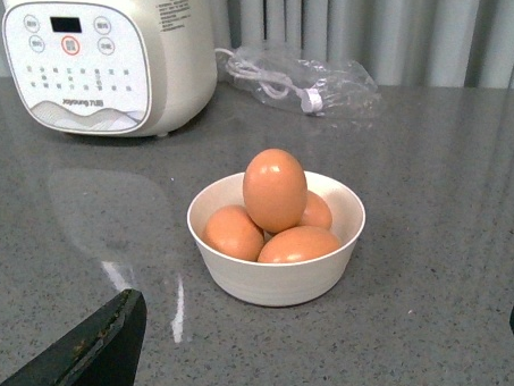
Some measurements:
- How far to the left or right of where the gripper is pointing is the egg at pixel (274, 183)?
- Left by 14 mm.
- Estimate how much forward motion is left before the fingertips draw even with the egg at pixel (274, 183).
A) 173 mm
B) 84 mm
- A
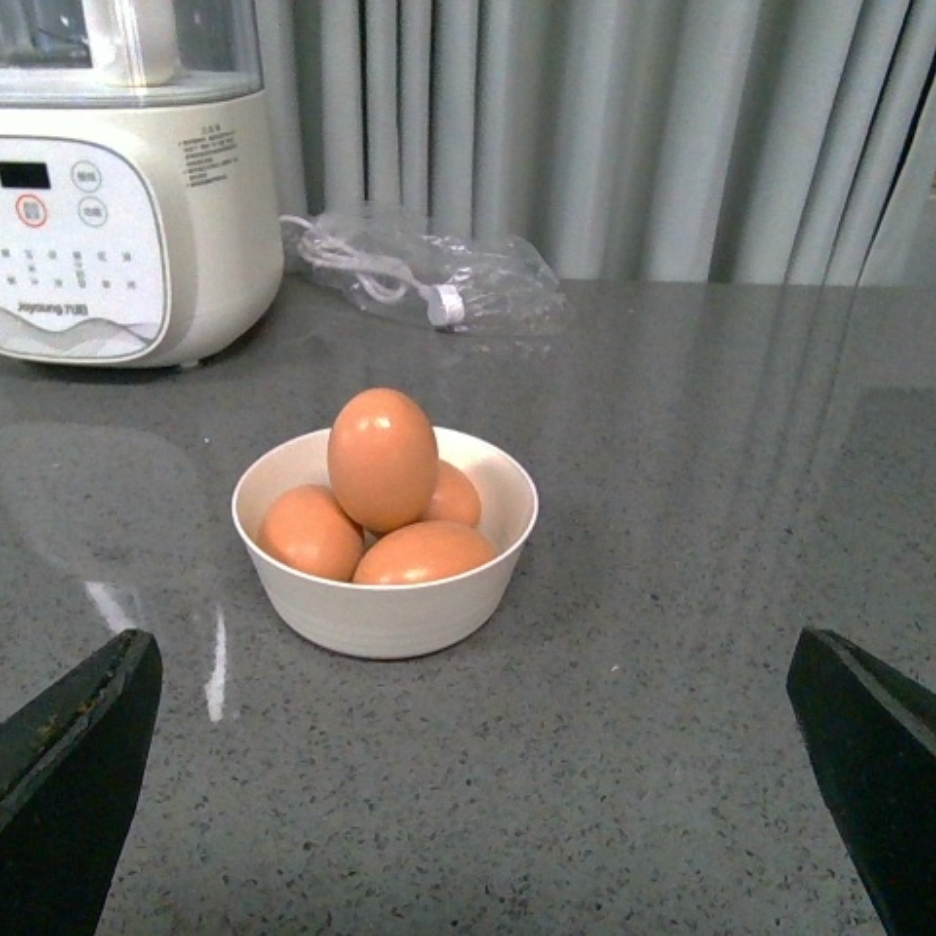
- How far to the left or right of where the gripper is pointing is the bowl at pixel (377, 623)?
- Left by 15 mm.
- Estimate how much forward motion is left before the fingertips draw even with the egg at pixel (381, 443).
A) 174 mm
B) 316 mm
- A
